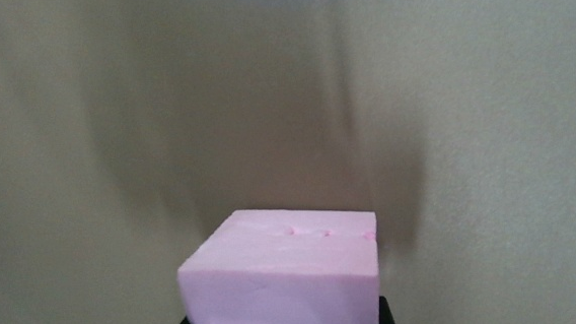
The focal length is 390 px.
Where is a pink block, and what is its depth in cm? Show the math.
Location: (280, 285)
Opposite edges: (188, 313), (377, 313)
Size in pixels = 377 - 188 = 189 px
Real size ~ 5.9 cm
Distance = focal length * real size / size in pixels = 390 * 5.9 / 189 = 12.2 cm
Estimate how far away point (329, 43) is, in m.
0.154
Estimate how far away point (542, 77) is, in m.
0.144
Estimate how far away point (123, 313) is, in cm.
20.3
